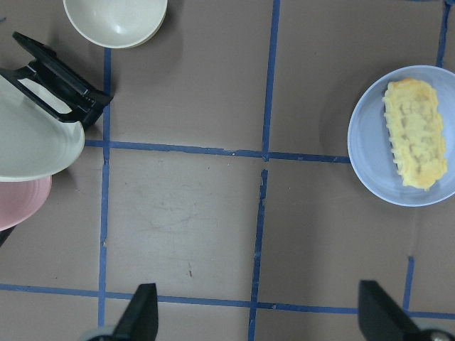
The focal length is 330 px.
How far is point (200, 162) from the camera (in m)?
0.498
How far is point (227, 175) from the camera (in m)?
0.500
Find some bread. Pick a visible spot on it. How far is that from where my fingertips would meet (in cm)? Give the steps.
Where the fingertips would meet: at (254, 289), depth ≈ 16.0 cm
Bread: at (413, 117), depth ≈ 44.0 cm
Ahead = object depth − fingertip depth = 44.0 − 16.0 = 28.0 cm
Right of the fingertips ≈ 23.3 cm
Down from the fingertips ≈ -13.0 cm
Distance = √(ahead² + right² + down²) = √(28.0² + 23.3² + (-13.0)²) = 38.7 cm
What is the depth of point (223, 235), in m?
0.511
